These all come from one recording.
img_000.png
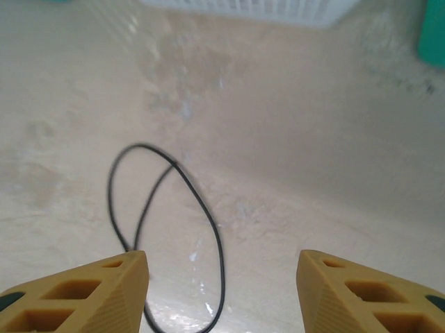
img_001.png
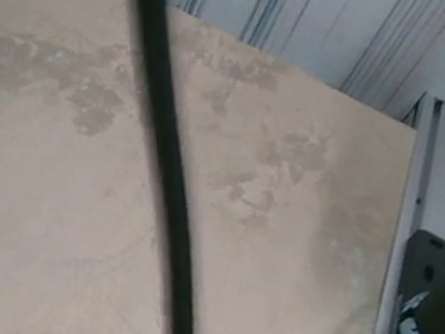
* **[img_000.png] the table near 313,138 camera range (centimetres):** 24.1
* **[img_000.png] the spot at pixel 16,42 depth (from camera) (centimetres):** 29.3
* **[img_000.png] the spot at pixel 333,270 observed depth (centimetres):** 7.6
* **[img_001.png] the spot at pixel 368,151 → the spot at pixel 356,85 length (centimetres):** 14.1
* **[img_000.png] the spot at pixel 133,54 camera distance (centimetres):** 27.4
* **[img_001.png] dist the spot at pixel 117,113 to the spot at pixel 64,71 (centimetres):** 5.8
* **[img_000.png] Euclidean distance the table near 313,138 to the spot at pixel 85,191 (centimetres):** 21.6
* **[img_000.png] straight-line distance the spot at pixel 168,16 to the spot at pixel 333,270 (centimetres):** 28.3
